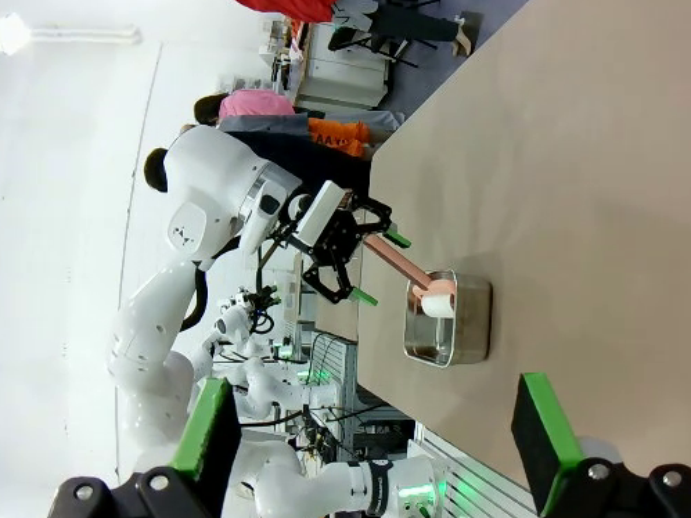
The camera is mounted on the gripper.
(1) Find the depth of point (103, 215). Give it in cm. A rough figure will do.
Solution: Somewhere near 472 cm.
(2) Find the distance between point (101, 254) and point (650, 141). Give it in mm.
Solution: Close to 5098 mm.
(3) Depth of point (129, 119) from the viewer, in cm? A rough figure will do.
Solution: Depth: 489 cm.
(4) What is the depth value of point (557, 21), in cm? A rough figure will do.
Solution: About 51 cm.
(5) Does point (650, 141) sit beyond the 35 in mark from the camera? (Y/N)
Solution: N.
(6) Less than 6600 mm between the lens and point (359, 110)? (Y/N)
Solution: Y.
